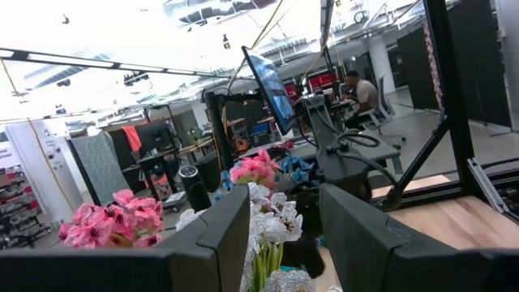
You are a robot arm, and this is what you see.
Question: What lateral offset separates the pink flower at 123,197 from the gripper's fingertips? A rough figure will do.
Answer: 205 mm left

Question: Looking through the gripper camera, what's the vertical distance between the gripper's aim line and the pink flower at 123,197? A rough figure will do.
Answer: 135 mm down

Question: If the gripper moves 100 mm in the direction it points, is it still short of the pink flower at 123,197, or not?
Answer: yes

